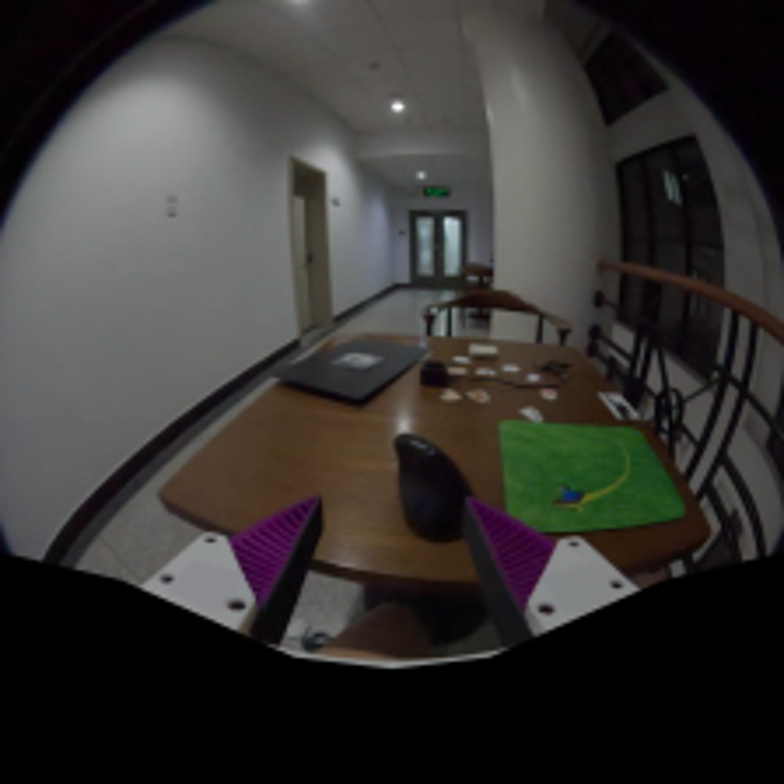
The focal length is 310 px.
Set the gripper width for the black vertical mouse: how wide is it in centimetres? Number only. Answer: 6.0
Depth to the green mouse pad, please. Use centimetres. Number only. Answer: 31.4
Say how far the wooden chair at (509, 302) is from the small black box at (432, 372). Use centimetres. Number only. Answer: 104.4
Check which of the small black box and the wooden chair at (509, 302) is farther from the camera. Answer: wooden chair
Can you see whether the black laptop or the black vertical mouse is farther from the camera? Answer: black laptop
